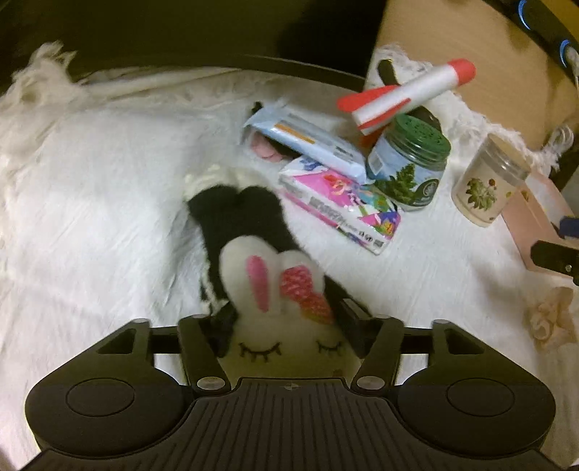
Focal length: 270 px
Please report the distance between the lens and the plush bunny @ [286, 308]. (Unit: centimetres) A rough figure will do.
I'd say 13 centimetres.
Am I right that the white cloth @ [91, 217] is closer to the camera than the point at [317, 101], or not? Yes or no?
yes
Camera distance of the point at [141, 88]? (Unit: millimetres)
I'd estimate 257 millimetres.
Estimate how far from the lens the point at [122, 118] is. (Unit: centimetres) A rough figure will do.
It's about 21 centimetres away.
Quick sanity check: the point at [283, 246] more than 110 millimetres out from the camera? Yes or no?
yes
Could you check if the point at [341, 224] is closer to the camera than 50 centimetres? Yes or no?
yes
